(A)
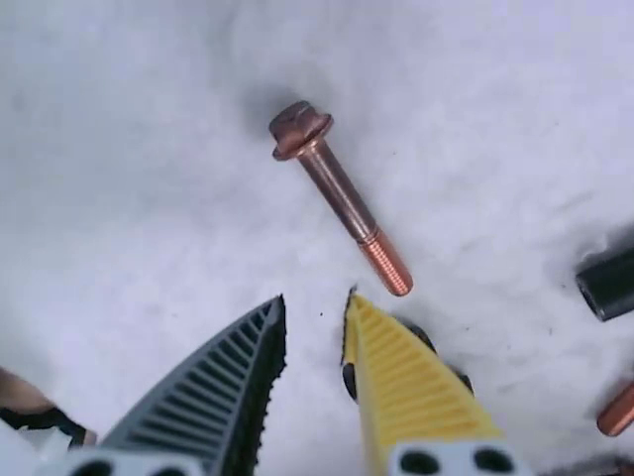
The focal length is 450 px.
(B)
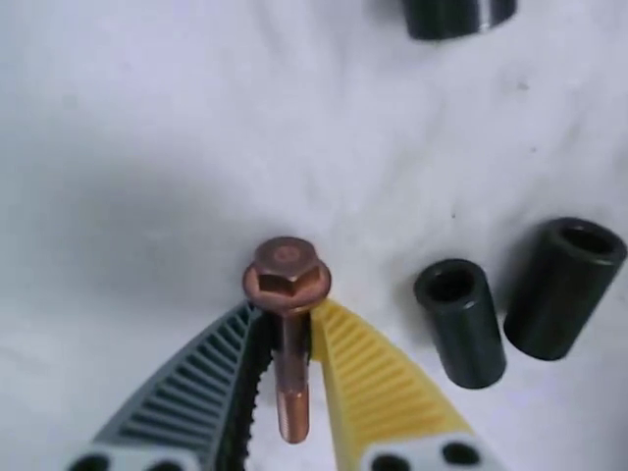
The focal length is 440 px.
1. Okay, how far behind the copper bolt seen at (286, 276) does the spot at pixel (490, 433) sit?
By about 0.063 meters.
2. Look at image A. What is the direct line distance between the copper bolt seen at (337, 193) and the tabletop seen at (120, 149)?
0.075 meters
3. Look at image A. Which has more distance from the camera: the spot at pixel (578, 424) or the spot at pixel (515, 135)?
The spot at pixel (578, 424), it's more distant.
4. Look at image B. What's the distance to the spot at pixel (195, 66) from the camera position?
It's roughly 0.092 meters from the lens.
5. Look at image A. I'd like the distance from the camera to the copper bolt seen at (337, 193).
It's roughly 0.145 meters from the lens.
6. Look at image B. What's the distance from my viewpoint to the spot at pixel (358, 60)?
I'd estimate 0.092 meters.
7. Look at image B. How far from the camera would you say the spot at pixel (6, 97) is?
Looks like 0.095 meters.
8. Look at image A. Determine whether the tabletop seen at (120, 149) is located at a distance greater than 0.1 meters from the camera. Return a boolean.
true
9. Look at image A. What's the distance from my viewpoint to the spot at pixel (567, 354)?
It's 0.179 meters away.
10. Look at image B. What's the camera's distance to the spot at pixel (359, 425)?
It's roughly 0.089 meters from the lens.
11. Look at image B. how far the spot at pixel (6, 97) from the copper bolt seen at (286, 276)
Around 0.071 meters.
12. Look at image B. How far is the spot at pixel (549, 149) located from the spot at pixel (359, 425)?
The distance is about 0.076 meters.
